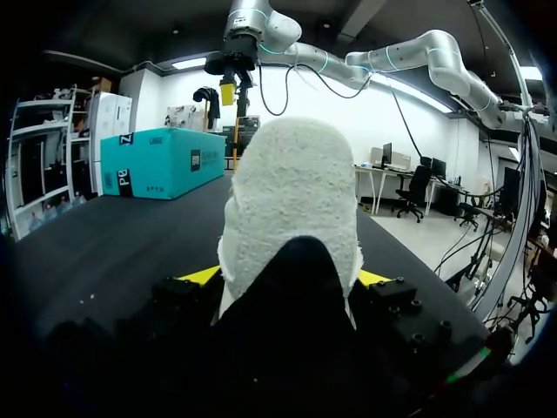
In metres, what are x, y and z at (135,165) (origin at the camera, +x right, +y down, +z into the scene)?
(-0.342, -0.093, 0.317)

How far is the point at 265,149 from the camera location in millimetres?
80

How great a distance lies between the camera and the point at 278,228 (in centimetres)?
7.8

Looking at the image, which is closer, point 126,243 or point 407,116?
point 126,243

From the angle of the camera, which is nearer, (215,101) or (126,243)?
(126,243)

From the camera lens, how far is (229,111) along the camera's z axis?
2.754 metres

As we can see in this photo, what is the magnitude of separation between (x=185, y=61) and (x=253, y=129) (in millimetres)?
1815

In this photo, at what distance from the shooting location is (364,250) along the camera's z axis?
0.683 ft

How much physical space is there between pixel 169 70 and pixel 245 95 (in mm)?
3750

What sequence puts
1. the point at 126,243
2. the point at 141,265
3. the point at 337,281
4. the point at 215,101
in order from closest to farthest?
the point at 337,281
the point at 141,265
the point at 126,243
the point at 215,101

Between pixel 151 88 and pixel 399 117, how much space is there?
496.0 cm

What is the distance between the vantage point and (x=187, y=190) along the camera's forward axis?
0.411 meters

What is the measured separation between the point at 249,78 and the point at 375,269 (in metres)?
0.430

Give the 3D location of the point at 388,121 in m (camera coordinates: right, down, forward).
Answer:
(2.093, -1.644, 2.907)

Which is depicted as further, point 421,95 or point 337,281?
point 421,95

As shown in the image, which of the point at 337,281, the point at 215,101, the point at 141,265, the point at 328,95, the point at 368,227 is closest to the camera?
the point at 337,281

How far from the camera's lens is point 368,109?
2.848 meters

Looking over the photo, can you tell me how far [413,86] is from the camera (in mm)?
2172

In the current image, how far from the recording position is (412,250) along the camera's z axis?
1.628m

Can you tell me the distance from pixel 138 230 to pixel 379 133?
12.241 feet

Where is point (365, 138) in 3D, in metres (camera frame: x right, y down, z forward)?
(1.538, -1.227, 3.015)

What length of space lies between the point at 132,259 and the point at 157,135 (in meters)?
0.281

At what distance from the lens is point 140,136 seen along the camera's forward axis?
0.978 ft
